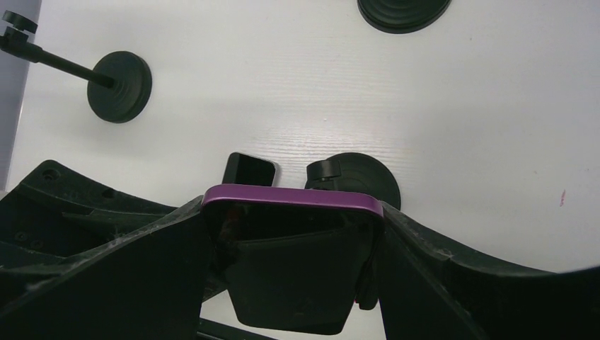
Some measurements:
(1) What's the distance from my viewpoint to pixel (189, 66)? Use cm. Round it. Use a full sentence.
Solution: From the viewpoint of this photo, pixel (189, 66) is 44 cm away.
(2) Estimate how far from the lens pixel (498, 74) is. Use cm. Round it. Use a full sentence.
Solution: The depth of pixel (498, 74) is 33 cm.
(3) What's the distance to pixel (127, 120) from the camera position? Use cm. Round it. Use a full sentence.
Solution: Pixel (127, 120) has a depth from the camera of 46 cm.
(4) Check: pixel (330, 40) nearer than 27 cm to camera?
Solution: no
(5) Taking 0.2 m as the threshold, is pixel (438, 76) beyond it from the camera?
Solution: yes
